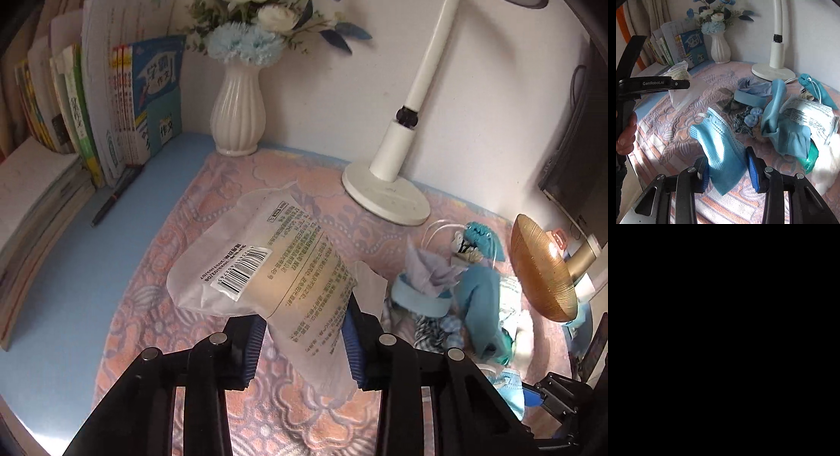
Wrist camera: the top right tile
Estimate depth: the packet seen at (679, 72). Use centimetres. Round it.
approximately 16 centimeters
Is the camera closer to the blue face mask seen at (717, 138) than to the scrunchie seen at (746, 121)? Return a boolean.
true
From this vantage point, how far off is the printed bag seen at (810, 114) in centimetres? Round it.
approximately 14 centimeters
